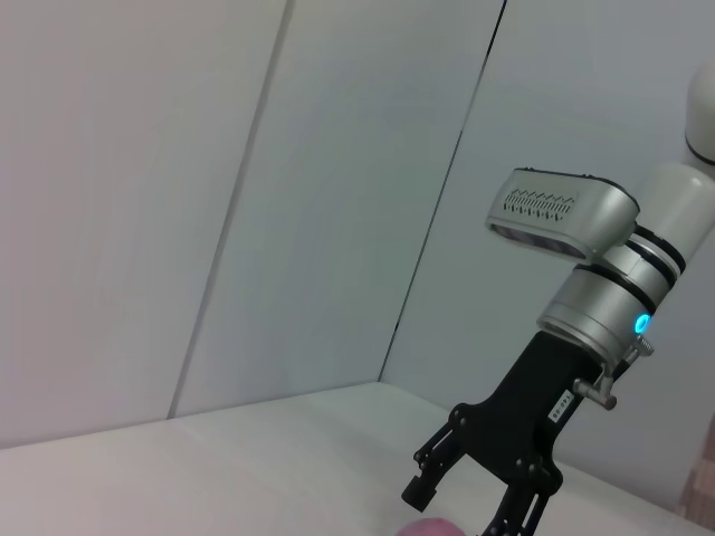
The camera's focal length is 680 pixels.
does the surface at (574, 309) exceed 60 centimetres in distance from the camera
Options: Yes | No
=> No
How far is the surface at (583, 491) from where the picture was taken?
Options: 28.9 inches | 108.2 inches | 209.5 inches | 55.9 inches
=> 28.9 inches
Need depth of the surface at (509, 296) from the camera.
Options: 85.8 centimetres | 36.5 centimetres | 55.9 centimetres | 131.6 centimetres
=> 85.8 centimetres
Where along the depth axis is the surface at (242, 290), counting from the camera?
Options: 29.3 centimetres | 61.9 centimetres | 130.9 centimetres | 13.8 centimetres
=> 61.9 centimetres
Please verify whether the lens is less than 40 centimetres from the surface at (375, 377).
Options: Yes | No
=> No
